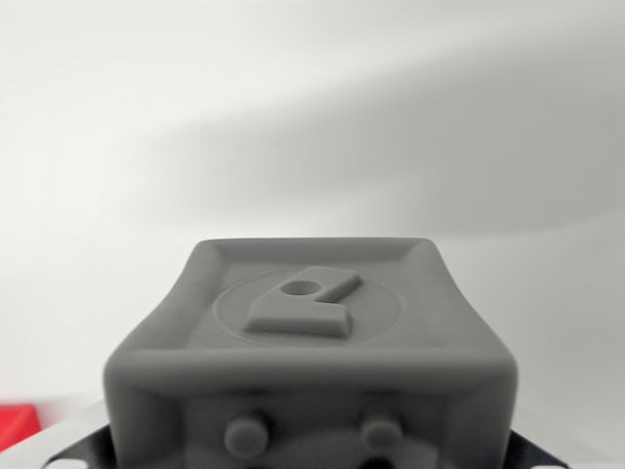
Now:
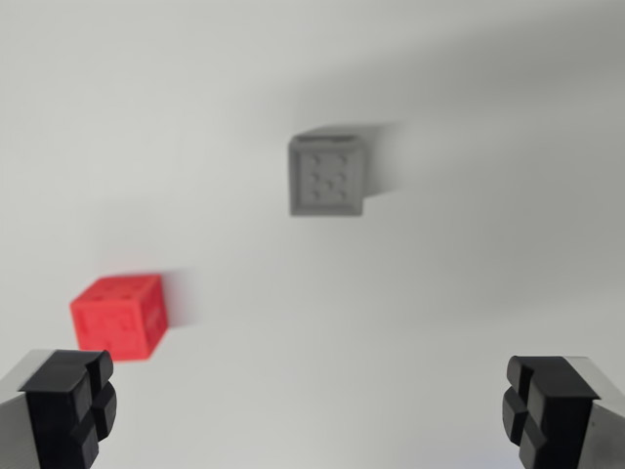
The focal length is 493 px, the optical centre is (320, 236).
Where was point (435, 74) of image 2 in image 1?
[524, 52]
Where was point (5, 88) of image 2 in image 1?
out of view
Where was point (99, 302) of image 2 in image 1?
out of view
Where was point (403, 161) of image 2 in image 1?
[460, 211]
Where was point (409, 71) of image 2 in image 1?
[476, 46]
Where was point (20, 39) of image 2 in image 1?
out of view
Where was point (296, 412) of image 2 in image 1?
out of view
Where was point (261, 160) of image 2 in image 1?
[201, 212]
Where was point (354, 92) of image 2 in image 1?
[370, 86]
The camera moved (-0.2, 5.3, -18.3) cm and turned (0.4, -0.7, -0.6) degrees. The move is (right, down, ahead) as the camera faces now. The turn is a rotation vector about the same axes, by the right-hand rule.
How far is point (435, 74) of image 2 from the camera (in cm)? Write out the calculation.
Same point in image 1: (524, 52)
Lens distortion: small
Corrected for the turn = (524, 52) rotated by (-0.4, 0.7, 0.6) degrees = (532, 57)
Shift in x = 532 - 435 = 97 px
Pixels from centre = 532 - 320 = 212 px
Depth = (focal length * move right - pixels from centre * move ahead) / shift = (493 * (-0.2) - 212 * (-18.3)) / 97 = (-98.6 - (-3879.6)) / 97 = 3781 / 97 = 39.0 cm
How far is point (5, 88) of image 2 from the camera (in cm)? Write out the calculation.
Same point in image 1: out of view, so can't triangulate
Depth by eye ~ 39.3 cm
